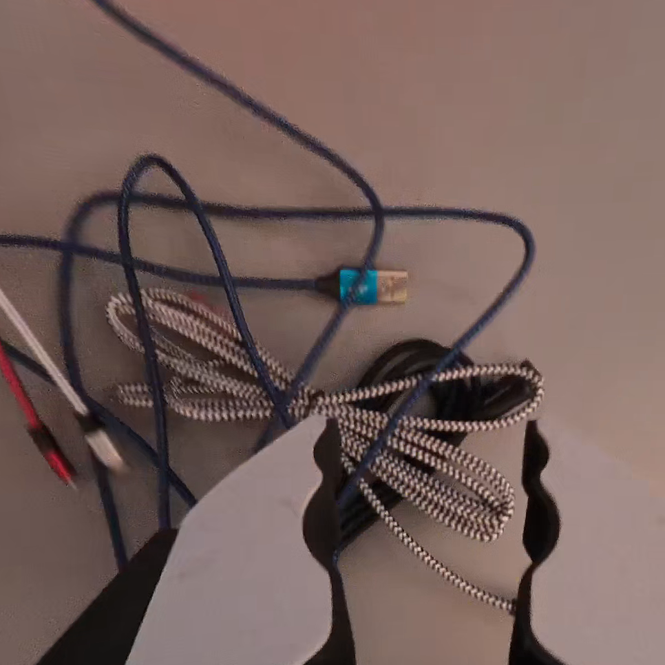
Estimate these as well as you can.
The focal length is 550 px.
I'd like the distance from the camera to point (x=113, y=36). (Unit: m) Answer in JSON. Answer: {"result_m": 0.278}
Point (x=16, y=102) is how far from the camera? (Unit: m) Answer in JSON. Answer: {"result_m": 0.276}
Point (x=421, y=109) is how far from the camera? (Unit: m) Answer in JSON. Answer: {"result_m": 0.253}
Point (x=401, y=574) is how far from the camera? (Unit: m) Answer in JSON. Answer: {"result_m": 0.203}
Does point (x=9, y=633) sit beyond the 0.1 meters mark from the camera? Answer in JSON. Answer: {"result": true}
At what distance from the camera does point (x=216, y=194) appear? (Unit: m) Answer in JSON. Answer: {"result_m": 0.255}
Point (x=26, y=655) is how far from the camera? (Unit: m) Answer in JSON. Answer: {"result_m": 0.216}
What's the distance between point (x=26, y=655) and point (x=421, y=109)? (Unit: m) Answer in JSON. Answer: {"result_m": 0.267}
